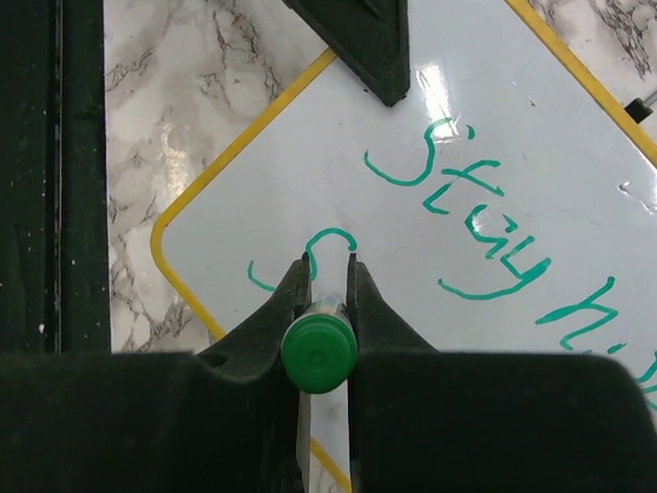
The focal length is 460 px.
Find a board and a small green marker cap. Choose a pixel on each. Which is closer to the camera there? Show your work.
Board: pixel (511, 212), depth ≈ 20.2 cm
Small green marker cap: pixel (320, 348), depth ≈ 6.2 cm
Depths: 6.2 < 20.2
Answer: small green marker cap
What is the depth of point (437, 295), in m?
0.209
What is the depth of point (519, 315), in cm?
20.6
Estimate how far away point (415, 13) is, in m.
0.200
